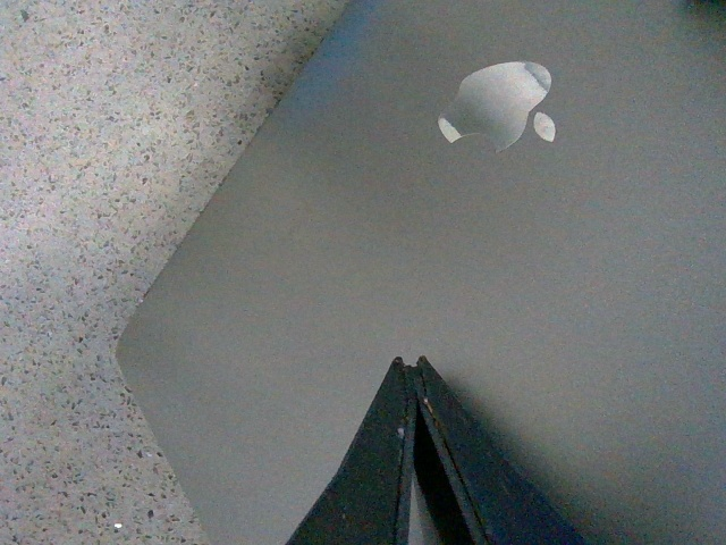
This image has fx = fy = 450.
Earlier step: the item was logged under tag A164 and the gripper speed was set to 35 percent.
how far away is the spot at pixel (676,181) from the camera in this shot
Give it in cm.
Approximately 8.3 cm.

Find the real distance, not the image one, between the spot at pixel (251,125) and the lid at pixel (342,261). Give it in cm.
Approximately 12.4 cm.

distance from camera to the spot at pixel (360,348)? Give it in cm.
Approximately 11.0 cm.

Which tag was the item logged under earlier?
Tag A164

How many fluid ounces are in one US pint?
16 fluid ounces

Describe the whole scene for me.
A grey panel with rounded corners and a shiny fruit-shaped logo lies on a pale speckled surface. Dark, pointed gripper fingers reach in from the bottom edge with their tips close together. A small dark patch shows in the top right corner.

Guess how far the lid at pixel (342,261) is from the lens. Give it in cm.
Approximately 11.9 cm.

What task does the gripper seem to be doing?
It seems to be moving over or reaching towards the grey item beneath it, though the exact goal isn't clear.

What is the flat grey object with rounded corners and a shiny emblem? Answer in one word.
Laptop

